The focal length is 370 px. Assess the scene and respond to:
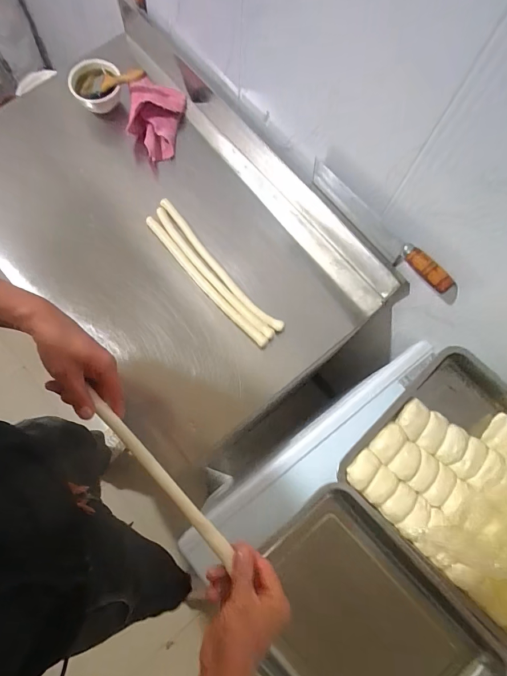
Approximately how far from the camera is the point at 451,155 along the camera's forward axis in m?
0.57

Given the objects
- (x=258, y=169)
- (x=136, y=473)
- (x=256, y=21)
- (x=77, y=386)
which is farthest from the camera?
(x=136, y=473)

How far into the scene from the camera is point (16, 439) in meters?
0.47

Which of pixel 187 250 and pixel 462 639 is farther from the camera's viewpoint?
pixel 187 250

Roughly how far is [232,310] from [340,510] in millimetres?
442

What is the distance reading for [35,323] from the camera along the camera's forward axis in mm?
418

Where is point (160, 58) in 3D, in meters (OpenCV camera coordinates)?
(-0.219, -0.630, 0.946)

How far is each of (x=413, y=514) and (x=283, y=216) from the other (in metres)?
0.68

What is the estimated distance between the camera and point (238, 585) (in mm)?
366

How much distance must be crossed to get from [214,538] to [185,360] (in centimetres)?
41.1

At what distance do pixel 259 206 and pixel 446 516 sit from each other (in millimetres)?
746

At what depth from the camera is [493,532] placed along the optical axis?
1.814 feet

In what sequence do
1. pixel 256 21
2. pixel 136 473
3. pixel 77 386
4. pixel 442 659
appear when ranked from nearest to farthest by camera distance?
1. pixel 77 386
2. pixel 442 659
3. pixel 256 21
4. pixel 136 473

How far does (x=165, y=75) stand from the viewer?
38.20 inches

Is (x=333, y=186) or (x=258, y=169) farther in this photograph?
(x=258, y=169)

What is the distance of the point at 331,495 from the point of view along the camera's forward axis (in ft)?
1.93

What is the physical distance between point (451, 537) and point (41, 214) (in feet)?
3.27

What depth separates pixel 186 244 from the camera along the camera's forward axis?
32.12 inches

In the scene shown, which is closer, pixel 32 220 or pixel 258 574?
pixel 258 574

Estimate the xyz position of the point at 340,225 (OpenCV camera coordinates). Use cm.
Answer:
(17.8, -22.4, 81.8)

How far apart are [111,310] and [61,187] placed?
34.1 centimetres

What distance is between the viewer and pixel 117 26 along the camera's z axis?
3.359 ft

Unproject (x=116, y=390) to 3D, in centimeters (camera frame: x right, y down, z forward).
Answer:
(-17.6, 7.0, 45.6)
